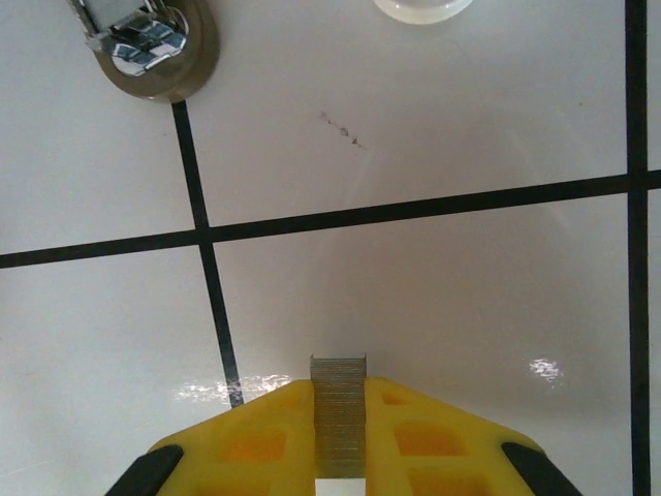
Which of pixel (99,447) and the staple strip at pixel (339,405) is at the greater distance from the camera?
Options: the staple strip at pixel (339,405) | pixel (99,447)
pixel (99,447)
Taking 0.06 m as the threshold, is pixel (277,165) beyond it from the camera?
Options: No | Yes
Yes
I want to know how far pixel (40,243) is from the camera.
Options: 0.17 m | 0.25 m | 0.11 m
0.11 m
